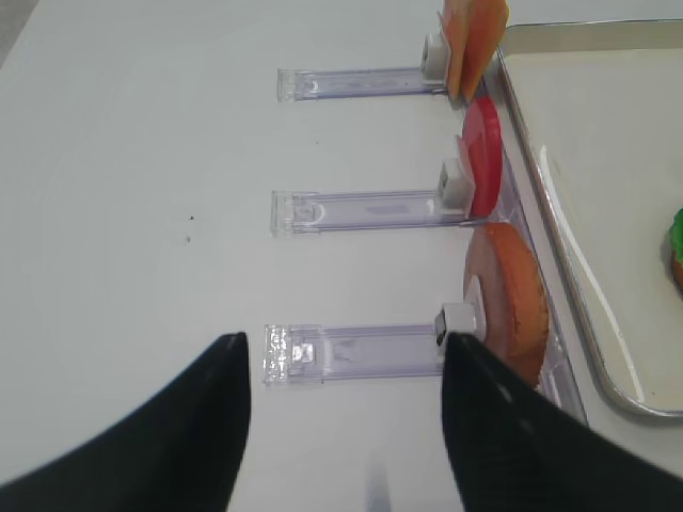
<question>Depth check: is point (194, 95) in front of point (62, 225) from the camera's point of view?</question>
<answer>No.</answer>
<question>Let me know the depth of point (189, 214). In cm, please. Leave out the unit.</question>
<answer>40.2</answer>
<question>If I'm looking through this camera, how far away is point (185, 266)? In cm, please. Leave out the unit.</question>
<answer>37.5</answer>
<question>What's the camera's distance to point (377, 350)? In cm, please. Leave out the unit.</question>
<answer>33.3</answer>
